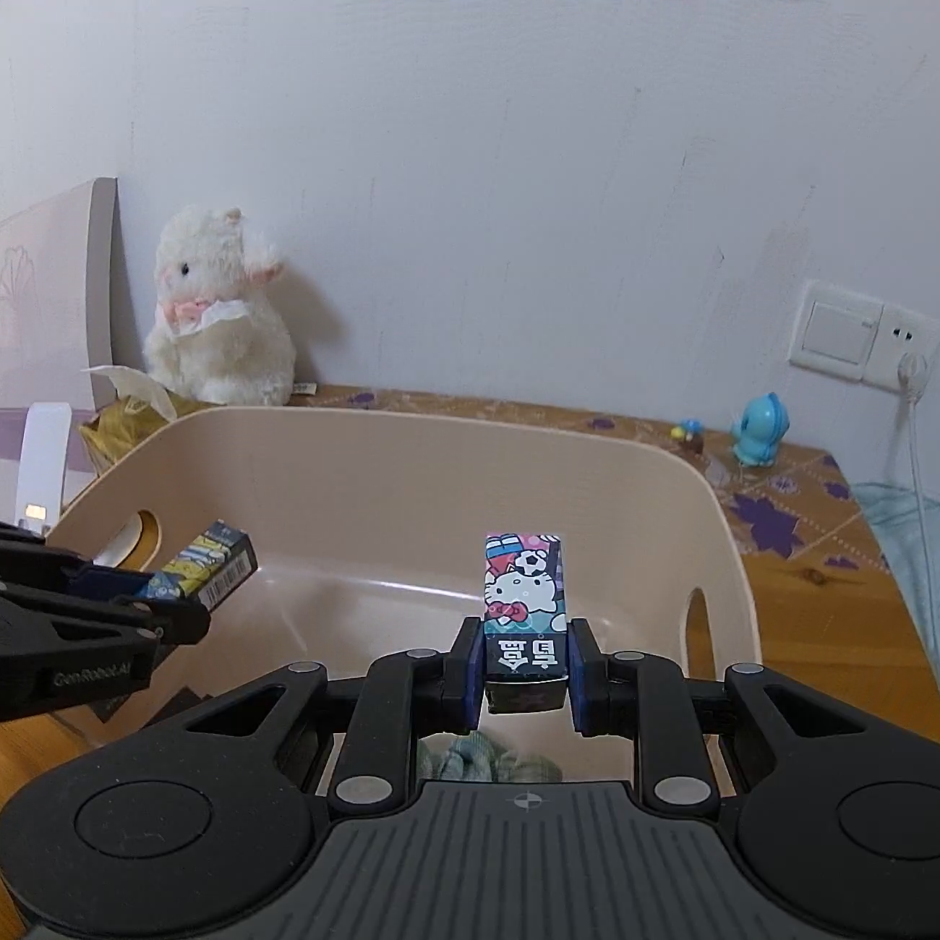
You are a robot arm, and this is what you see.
If I poke the wall socket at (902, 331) on its right side, will it slide toward the centre of the photo?
yes
Which side edge, right or left, would the wall socket leave the frame through if it took the shortest horizontal path out?
right
